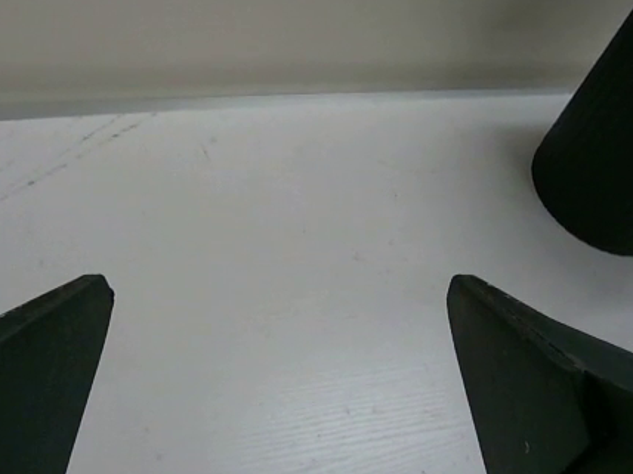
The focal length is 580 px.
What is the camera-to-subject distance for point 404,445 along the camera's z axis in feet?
1.627

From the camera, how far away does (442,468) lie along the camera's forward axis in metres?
0.492

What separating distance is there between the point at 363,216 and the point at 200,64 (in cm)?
25.1

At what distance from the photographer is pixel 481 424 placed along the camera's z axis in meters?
0.127

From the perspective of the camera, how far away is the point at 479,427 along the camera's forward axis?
125 millimetres

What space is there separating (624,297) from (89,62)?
62.9 centimetres

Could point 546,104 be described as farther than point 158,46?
Yes

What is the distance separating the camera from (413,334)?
0.554 m

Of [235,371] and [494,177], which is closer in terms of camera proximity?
[235,371]

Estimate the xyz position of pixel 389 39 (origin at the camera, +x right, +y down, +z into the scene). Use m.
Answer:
(0.087, -0.235, 0.681)

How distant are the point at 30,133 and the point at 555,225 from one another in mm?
582

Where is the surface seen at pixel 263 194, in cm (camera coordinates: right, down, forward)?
(-5.5, -4.5, 60.5)

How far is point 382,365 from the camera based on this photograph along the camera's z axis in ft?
1.740

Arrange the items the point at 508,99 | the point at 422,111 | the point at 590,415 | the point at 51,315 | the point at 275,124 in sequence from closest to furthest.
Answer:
1. the point at 590,415
2. the point at 51,315
3. the point at 275,124
4. the point at 422,111
5. the point at 508,99

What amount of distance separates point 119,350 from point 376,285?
0.247 m

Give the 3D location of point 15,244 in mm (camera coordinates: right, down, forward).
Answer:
(-273, 7, 519)

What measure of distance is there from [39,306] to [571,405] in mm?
98

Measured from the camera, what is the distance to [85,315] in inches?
5.07

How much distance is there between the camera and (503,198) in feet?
2.201

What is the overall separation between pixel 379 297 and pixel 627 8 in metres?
0.516

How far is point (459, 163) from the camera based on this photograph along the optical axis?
0.687 m

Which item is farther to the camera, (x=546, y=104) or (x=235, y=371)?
(x=546, y=104)

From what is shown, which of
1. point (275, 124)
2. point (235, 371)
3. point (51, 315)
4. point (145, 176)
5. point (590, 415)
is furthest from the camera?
point (275, 124)
